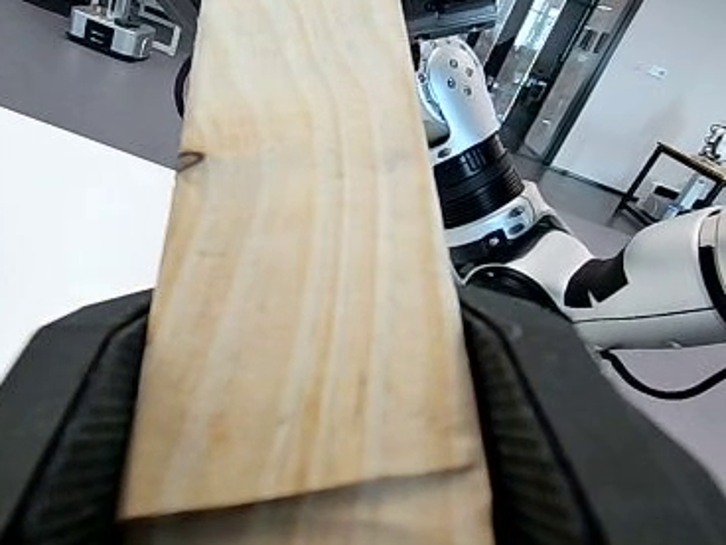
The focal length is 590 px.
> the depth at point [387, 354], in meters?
approx. 0.073 m
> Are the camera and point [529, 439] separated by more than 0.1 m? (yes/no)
no
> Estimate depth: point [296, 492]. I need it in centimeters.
approx. 6.4 cm
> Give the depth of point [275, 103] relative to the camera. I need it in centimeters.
approx. 9.4 cm
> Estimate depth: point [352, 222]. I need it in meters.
approx. 0.083 m
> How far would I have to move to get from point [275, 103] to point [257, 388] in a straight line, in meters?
approx. 0.047 m
